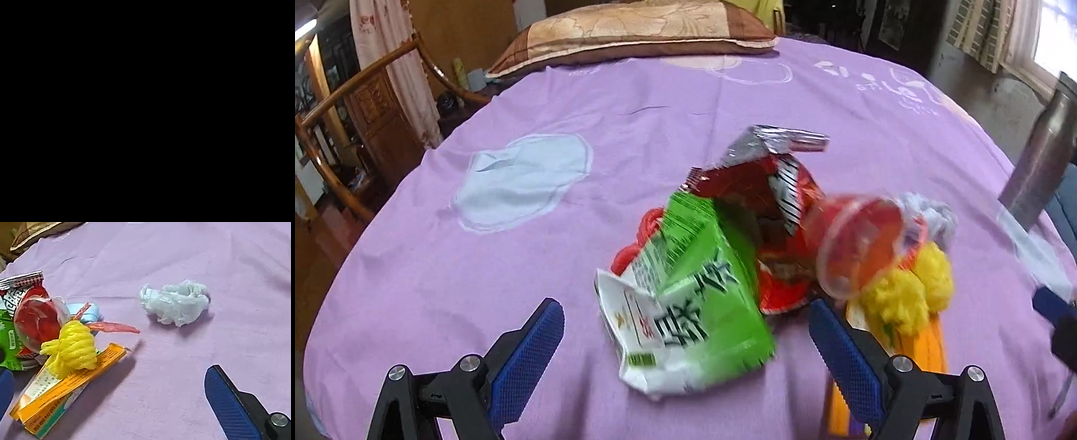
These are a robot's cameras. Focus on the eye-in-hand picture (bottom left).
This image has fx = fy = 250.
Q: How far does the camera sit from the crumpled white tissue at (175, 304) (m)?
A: Around 0.21 meters
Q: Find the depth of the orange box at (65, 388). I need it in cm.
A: Around 18 centimeters
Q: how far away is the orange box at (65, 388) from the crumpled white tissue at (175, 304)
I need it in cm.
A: Around 11 centimeters
